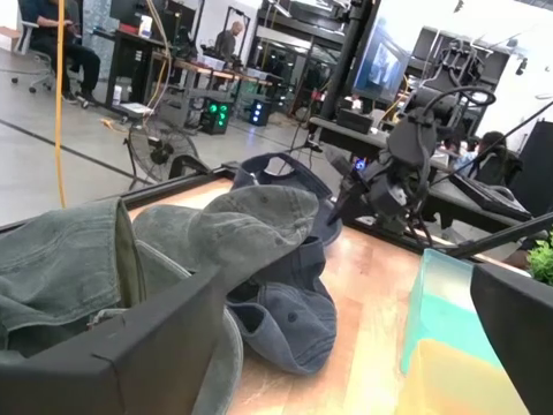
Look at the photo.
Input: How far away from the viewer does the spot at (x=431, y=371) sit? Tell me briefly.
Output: The spot at (x=431, y=371) sits 0.307 m from the camera.
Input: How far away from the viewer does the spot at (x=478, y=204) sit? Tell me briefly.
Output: The spot at (x=478, y=204) sits 1.105 m from the camera.
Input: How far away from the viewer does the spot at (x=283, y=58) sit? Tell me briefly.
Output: The spot at (x=283, y=58) sits 5.255 m from the camera.
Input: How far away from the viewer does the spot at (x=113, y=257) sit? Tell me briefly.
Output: The spot at (x=113, y=257) sits 0.271 m from the camera.
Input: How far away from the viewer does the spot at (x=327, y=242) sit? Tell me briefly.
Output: The spot at (x=327, y=242) sits 0.582 m from the camera.
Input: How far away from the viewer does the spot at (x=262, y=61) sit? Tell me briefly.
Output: The spot at (x=262, y=61) sits 5.349 m from the camera.
